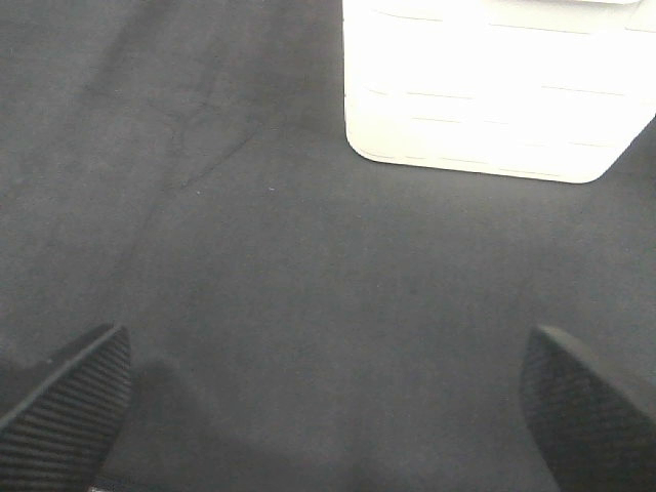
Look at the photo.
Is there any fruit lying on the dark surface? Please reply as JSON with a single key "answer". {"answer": "no"}
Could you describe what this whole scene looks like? A dark grey, slightly creased surface fills most of the view. A pale, brightly lit container with rounded lower corners and horizontal lines on its side is partly visible at the upper right. Two dark gripper fingers, the left one clearly ridged, reach in from the bottom corners with nothing between them.
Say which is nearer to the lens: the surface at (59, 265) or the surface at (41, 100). the surface at (59, 265)
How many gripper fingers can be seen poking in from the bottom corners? Two gripper fingers are visible, one in each bottom corner.
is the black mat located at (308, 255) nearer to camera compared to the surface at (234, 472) nope
